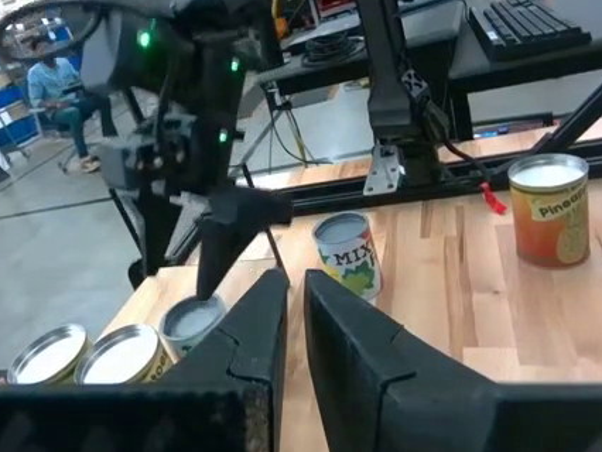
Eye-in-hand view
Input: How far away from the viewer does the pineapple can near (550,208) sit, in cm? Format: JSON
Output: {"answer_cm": 43.9}
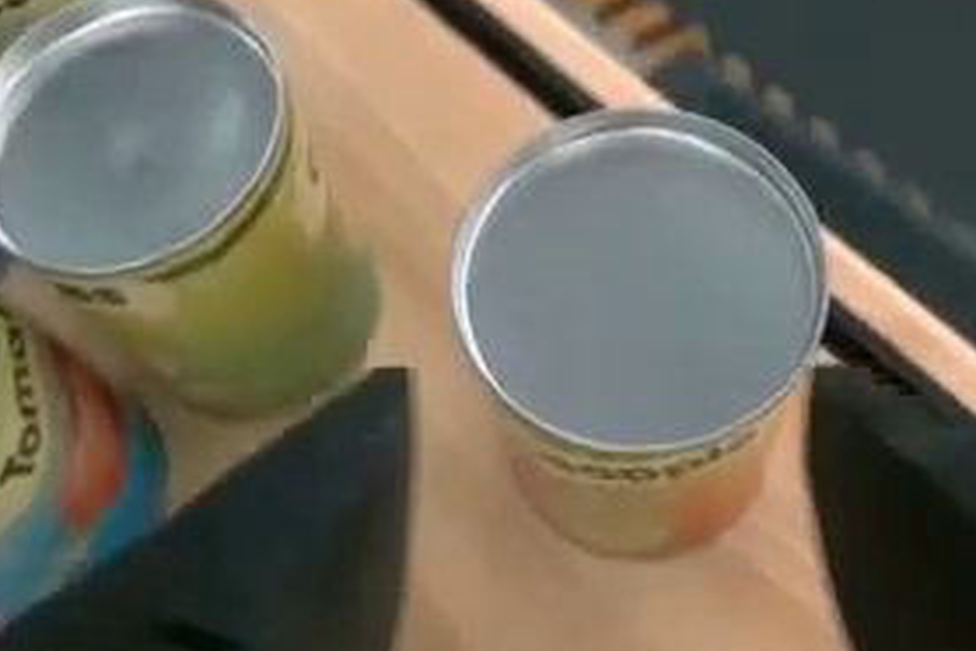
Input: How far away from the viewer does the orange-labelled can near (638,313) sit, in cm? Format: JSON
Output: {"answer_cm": 19.6}
